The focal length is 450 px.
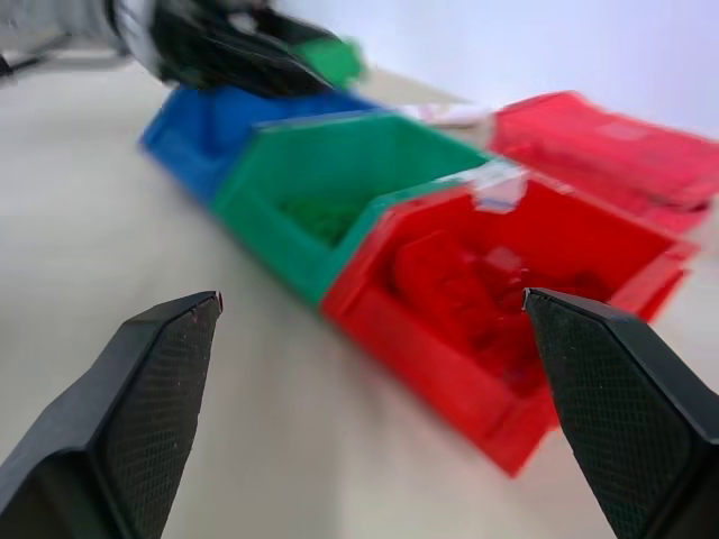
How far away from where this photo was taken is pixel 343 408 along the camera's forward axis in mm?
220

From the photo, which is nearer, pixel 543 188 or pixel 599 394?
pixel 599 394

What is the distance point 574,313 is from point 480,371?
128 mm

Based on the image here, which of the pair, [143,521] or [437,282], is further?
[437,282]

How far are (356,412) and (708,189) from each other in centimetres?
46.4

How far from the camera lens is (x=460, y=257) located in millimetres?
243

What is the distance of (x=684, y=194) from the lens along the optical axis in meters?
0.433

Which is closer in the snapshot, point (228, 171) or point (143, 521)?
point (143, 521)

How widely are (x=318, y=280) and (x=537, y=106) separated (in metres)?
0.422

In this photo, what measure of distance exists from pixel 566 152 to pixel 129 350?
0.474 metres

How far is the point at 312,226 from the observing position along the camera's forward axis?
0.312m

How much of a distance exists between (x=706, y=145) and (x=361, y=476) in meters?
0.510

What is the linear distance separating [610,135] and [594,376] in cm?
47.7

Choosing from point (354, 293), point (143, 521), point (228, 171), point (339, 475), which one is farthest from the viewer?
point (228, 171)

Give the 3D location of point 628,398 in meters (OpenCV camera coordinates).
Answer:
(0.042, 0.020, 0.066)

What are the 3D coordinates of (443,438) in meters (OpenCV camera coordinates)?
(0.043, 0.081, 0.210)

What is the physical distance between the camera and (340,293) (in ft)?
0.777

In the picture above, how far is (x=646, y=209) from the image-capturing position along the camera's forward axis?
1.388 ft

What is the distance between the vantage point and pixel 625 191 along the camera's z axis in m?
0.422

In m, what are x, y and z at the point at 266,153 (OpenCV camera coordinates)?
(-0.057, -0.076, 0.296)

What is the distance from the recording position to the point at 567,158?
449 mm

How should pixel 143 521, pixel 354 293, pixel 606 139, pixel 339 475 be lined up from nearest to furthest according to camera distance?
pixel 143 521 < pixel 339 475 < pixel 354 293 < pixel 606 139

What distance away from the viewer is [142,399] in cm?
6.4
